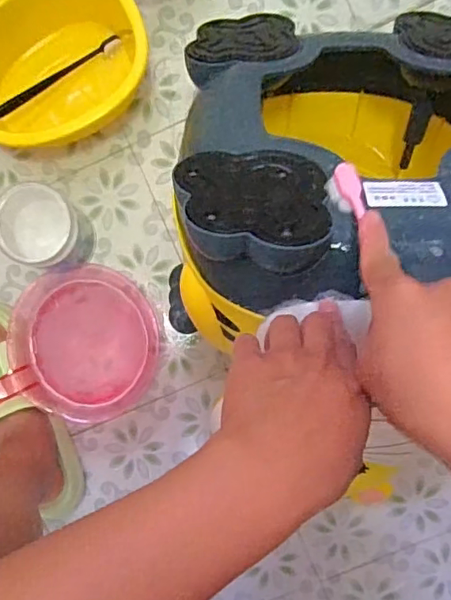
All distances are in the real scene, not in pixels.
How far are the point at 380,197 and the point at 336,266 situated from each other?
0.05 meters

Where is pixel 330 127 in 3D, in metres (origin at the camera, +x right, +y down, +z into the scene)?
(0.113, -0.187, 0.640)

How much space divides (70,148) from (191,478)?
1.811ft

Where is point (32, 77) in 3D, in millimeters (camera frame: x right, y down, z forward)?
(-223, -250, 635)

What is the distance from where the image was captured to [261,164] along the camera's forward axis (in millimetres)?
389

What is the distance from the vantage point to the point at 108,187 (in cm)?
67.8

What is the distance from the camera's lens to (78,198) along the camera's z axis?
66.5 centimetres

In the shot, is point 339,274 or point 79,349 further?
point 79,349

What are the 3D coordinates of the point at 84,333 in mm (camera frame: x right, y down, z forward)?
(-169, 41, 632)

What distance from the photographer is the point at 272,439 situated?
23.0cm

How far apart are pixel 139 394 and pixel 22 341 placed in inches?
6.12

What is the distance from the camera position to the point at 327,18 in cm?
69.7

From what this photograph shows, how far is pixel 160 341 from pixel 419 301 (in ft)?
1.40

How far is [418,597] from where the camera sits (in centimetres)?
67.8

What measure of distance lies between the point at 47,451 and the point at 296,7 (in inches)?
23.30

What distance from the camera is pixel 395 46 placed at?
1.694ft

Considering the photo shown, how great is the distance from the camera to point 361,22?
700 mm

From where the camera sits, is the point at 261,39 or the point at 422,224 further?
the point at 261,39

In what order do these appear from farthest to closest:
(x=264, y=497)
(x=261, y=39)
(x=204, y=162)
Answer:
(x=261, y=39)
(x=204, y=162)
(x=264, y=497)

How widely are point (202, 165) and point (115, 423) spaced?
383mm

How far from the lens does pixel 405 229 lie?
0.36m

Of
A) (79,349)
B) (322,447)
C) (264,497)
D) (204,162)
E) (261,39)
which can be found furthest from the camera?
(79,349)

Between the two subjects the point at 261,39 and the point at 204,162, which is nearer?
the point at 204,162
